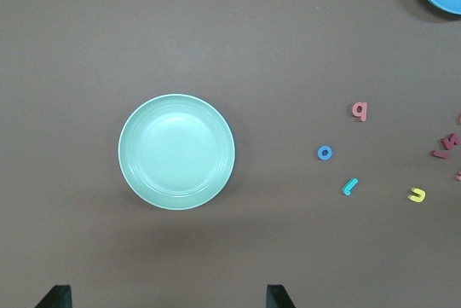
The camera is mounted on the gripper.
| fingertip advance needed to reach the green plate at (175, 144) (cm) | 42.0 |
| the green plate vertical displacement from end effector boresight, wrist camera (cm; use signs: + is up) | 6.6 |
